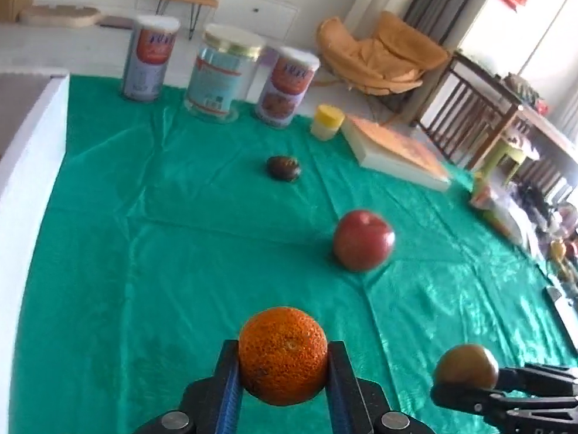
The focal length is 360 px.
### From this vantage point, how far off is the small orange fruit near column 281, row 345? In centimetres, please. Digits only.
10.9

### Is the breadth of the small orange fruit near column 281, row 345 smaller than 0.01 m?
No

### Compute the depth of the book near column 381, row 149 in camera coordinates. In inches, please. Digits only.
23.2

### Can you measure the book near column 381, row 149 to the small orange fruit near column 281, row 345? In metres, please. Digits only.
0.554

